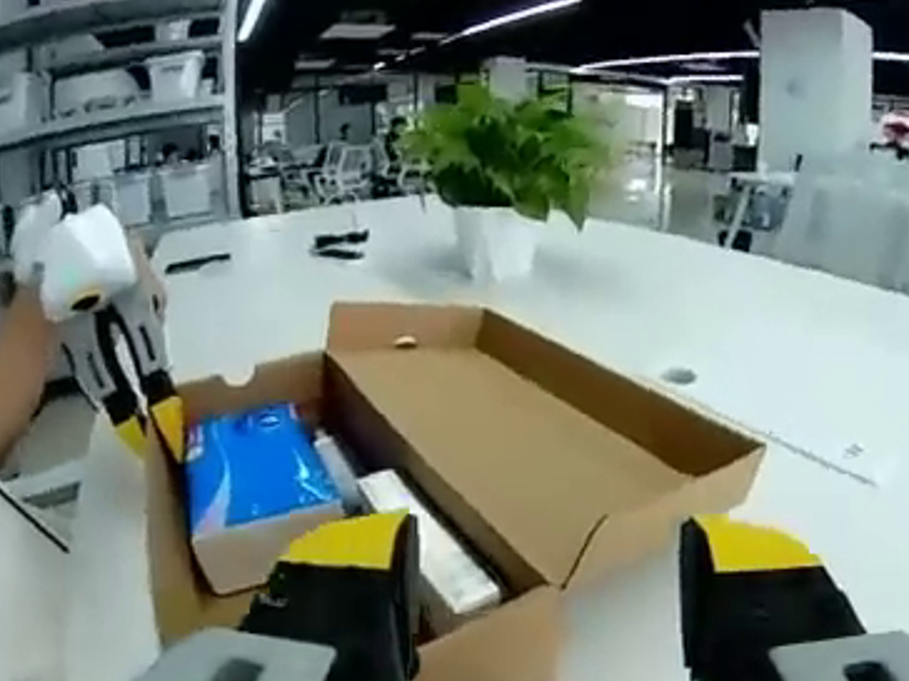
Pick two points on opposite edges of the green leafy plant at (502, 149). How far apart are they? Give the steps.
Real size ≈ 35.4 cm
Endpoints: (406, 134), (609, 167)
Size in the image = √((609 - 406)² + (167 - 134)²) = 206 px
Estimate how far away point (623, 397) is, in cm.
36.7
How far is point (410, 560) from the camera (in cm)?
9.4
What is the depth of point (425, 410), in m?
0.34
